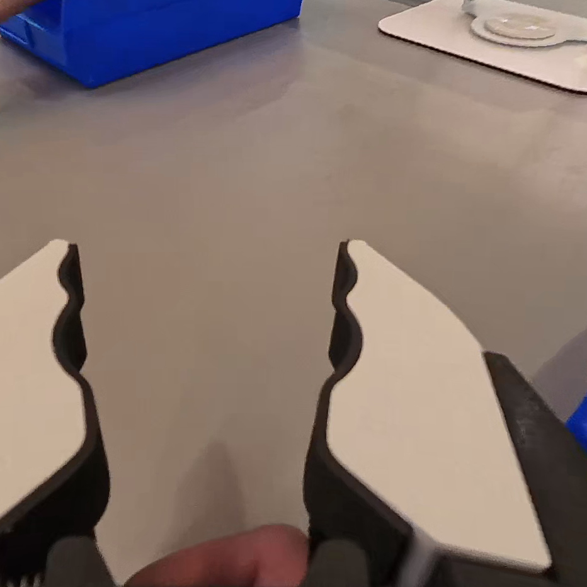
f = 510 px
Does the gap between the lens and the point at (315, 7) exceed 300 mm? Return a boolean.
true
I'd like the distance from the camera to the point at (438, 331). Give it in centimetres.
10.0 cm
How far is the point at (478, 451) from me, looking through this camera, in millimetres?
78 mm
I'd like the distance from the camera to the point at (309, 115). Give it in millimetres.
395 mm
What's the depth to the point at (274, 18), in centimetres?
52.6 cm
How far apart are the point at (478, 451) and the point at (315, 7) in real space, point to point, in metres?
0.609 m
